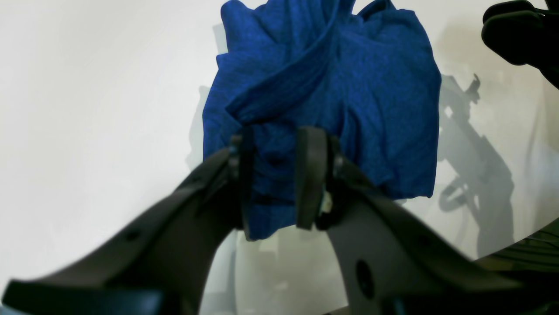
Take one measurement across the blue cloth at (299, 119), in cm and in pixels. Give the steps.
Actual size ≈ 16.9 cm
Opposite edges: (202, 119), (438, 119)
Size in pixels = 438 − 202 = 236 px
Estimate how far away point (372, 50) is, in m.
0.161
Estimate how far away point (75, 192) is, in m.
0.141
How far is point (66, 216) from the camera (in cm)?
13.8
